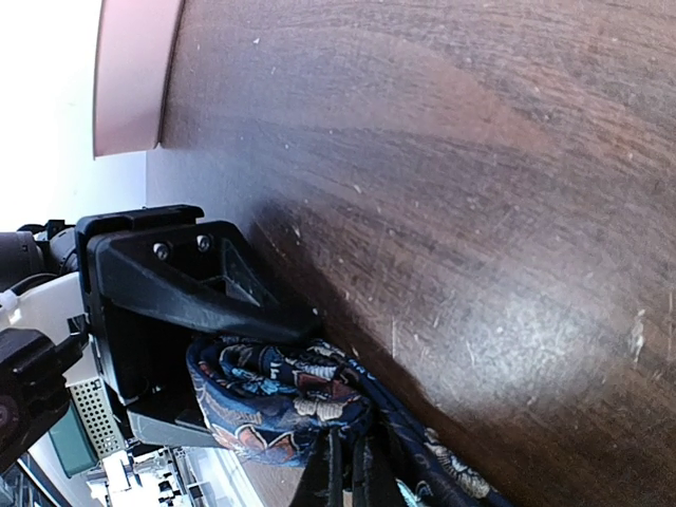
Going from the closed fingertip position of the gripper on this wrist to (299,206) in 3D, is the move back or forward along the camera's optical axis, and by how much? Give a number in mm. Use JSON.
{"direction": "forward", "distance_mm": 25}

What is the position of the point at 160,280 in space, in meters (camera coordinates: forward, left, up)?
(0.105, 0.059, -0.009)

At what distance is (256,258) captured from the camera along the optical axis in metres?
0.137

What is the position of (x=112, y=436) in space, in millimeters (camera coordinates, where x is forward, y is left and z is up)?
(694, 586, -470)

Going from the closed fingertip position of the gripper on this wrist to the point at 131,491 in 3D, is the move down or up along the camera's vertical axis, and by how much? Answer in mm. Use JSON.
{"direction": "down", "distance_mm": 2350}

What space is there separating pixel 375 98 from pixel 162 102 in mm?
359

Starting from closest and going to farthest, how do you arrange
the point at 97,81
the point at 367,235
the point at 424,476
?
the point at 424,476 → the point at 367,235 → the point at 97,81

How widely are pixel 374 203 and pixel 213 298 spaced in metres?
0.058

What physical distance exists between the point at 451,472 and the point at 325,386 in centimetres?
4.0

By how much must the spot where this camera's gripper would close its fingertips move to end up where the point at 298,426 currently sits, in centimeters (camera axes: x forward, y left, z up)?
(-1.0, 1.3, 1.1)

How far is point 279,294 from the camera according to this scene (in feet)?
0.397

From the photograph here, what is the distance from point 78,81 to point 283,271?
24.66 inches

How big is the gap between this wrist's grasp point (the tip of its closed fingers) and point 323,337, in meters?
0.036

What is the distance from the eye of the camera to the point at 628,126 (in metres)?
0.039

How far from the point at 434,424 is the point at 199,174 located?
21.2 centimetres

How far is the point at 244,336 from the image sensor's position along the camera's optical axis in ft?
0.344

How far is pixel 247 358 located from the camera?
101 millimetres

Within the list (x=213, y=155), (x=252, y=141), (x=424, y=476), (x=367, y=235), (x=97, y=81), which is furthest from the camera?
(x=97, y=81)

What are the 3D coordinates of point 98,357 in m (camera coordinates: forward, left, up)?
(0.142, 0.119, -0.052)

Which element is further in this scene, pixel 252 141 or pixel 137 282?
pixel 252 141

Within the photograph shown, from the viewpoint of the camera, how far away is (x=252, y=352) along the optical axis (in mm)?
102

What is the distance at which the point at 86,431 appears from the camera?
0.639 meters

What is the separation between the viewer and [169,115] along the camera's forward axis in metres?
0.319

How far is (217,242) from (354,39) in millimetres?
95

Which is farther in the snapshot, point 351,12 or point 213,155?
point 213,155

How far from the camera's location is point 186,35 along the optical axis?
0.840 ft

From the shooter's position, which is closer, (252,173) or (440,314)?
(440,314)
